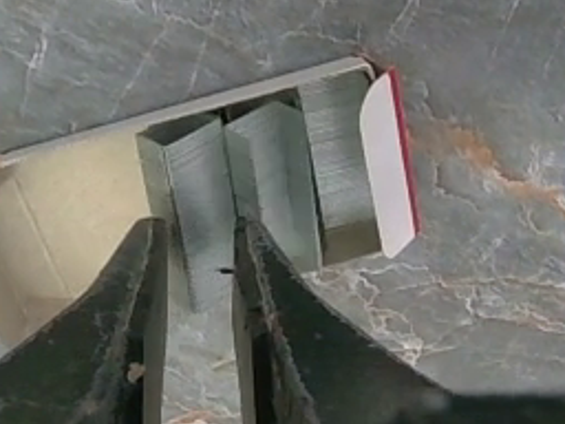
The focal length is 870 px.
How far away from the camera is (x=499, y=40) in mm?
159

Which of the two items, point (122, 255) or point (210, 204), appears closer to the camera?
point (122, 255)

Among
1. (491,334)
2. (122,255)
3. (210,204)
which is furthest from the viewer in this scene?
(491,334)

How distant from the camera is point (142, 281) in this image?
0.115 meters

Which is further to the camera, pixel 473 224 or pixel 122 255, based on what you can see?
pixel 473 224

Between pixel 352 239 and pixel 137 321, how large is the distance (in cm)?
8.1

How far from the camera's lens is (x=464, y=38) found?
15.7 centimetres

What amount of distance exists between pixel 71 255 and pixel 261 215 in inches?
1.51

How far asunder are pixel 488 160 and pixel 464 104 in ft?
0.048

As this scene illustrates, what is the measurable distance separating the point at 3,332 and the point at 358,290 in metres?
0.075

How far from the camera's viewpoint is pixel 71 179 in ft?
0.523

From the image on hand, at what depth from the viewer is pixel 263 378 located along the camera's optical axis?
0.302 feet

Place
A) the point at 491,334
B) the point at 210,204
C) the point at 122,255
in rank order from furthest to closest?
the point at 491,334
the point at 210,204
the point at 122,255

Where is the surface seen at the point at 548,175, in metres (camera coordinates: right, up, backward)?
(0.054, 0.008, -0.180)

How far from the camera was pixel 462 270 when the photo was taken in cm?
19.1

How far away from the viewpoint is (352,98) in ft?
0.522

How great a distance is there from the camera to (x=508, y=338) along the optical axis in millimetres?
206

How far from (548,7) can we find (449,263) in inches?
2.32

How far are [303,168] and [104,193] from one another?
38 mm

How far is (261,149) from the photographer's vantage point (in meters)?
0.159

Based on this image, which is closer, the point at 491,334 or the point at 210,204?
the point at 210,204

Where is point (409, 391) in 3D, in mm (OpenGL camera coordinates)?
(11, -16, -81)

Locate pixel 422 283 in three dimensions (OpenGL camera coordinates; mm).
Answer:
(30, -15, -191)
